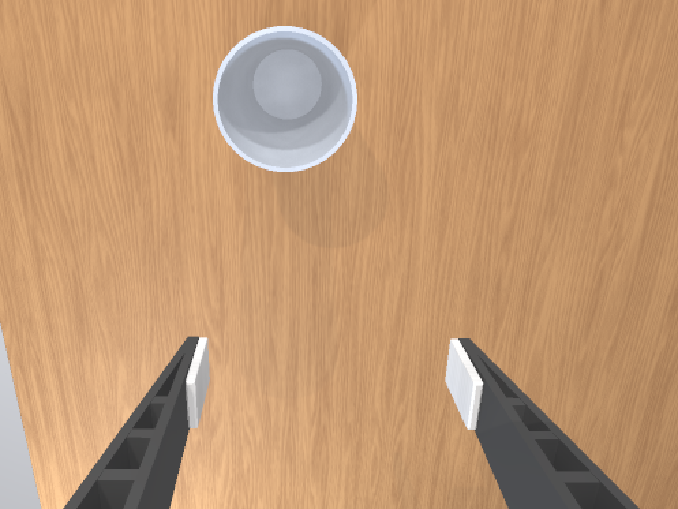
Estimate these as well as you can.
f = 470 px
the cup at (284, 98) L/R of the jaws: Left.
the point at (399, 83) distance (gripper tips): 0.314m.
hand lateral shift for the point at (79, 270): 0.213m left.
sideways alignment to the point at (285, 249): 0.016m left.
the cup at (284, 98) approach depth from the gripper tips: 0.297m.
